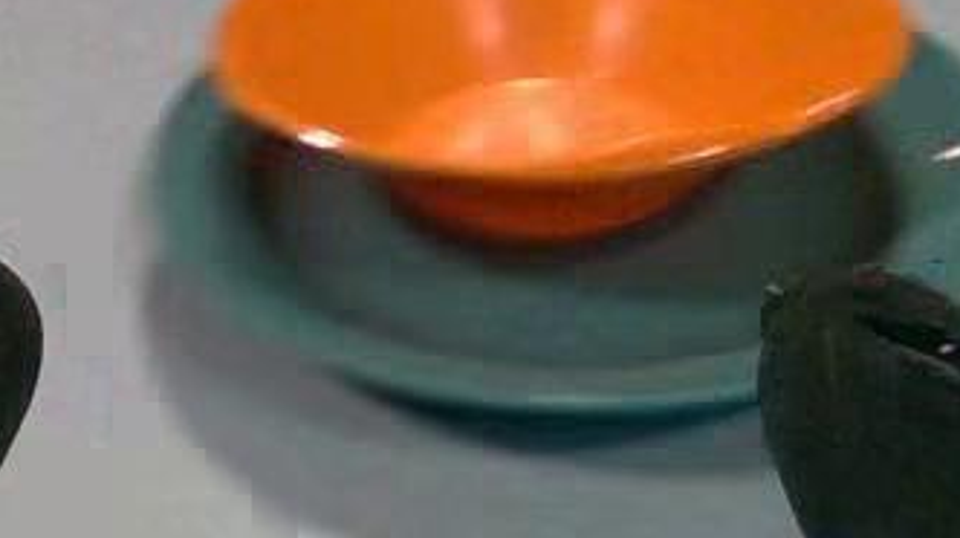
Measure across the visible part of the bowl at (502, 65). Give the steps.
True span: about 16.9 cm
Edge pixels: (215, 77), (909, 49)
Apparent span = sqrt((909 - 215)^2 + (77 - 49)^2) = 695 px
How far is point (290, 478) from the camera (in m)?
0.276
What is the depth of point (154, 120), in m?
0.421
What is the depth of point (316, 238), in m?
0.339
